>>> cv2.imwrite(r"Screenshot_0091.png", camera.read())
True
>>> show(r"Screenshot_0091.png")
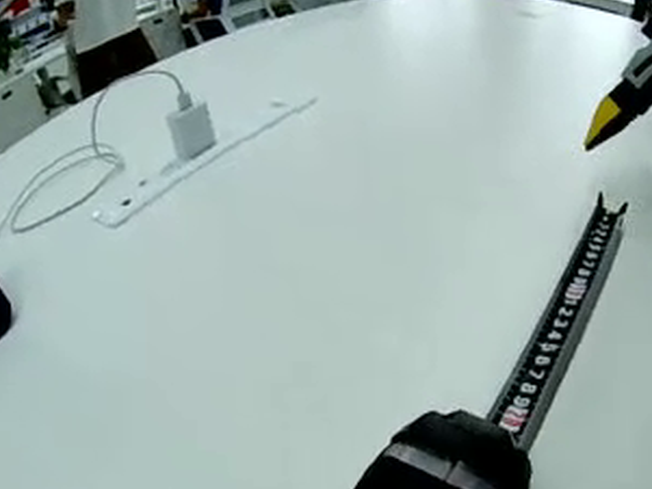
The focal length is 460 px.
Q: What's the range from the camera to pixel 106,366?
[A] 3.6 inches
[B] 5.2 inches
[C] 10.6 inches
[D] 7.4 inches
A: [C] 10.6 inches
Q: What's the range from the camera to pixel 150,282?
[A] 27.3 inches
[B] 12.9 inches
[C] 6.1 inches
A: [B] 12.9 inches
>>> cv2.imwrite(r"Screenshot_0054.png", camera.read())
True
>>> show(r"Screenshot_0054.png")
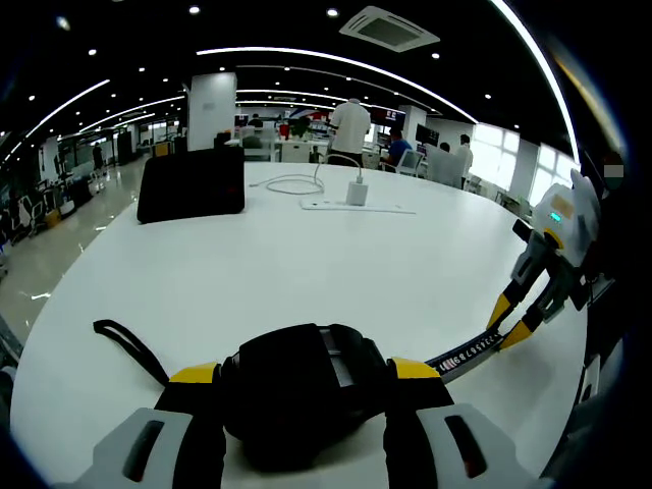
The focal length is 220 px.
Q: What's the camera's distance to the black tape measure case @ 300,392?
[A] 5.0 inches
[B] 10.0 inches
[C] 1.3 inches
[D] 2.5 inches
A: [D] 2.5 inches
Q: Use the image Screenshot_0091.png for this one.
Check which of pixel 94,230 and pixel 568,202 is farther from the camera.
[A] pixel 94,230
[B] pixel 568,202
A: [A] pixel 94,230
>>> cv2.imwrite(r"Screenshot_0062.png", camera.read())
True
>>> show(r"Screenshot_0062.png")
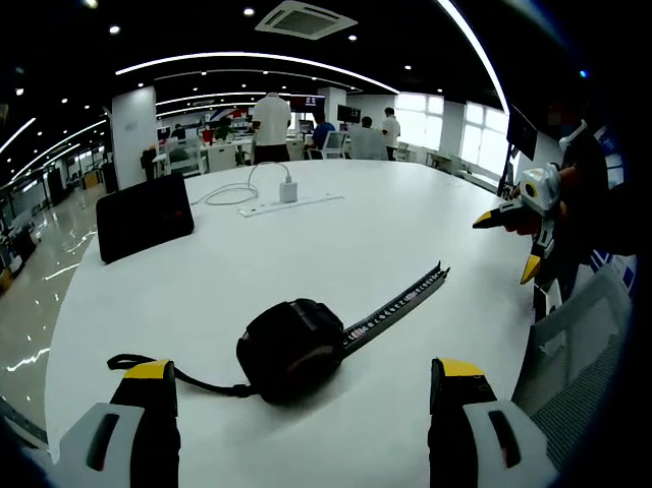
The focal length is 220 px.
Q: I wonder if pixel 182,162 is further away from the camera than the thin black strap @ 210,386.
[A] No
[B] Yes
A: [B] Yes
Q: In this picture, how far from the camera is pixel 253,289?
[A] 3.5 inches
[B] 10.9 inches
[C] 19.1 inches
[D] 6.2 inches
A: [B] 10.9 inches
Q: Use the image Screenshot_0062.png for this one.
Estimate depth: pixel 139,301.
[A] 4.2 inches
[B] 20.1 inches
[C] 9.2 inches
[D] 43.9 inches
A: [C] 9.2 inches
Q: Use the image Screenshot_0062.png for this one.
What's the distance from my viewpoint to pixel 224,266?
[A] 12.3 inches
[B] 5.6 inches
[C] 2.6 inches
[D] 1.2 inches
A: [A] 12.3 inches
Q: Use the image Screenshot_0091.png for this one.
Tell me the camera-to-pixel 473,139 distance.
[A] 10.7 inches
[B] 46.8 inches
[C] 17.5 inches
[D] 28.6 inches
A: [C] 17.5 inches
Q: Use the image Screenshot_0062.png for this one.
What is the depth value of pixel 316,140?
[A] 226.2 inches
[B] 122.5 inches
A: [B] 122.5 inches
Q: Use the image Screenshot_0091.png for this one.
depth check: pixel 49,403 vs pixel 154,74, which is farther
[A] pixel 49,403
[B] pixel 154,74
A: [B] pixel 154,74
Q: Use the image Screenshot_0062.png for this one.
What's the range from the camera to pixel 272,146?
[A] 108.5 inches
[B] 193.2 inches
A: [A] 108.5 inches
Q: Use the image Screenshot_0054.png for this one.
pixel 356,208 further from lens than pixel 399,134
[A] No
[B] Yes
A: [A] No
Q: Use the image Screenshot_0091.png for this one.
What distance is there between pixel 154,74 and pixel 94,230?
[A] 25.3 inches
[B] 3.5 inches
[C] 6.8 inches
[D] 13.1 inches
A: [A] 25.3 inches
